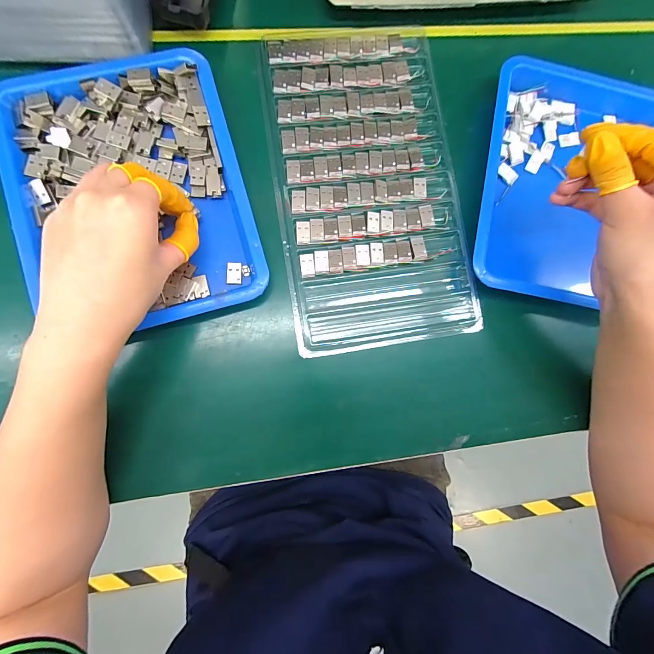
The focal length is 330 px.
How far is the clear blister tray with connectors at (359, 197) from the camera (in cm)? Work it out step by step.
Opposite edges: (346, 37), (392, 345)
True span: about 27.9 cm
Span in pixels = sqrt((392 - 346)^2 + (345 - 37)^2) = 311 px
Depth = focal length * true span / span in pixels = 330 * 27.9 / 311 = 29.6 cm
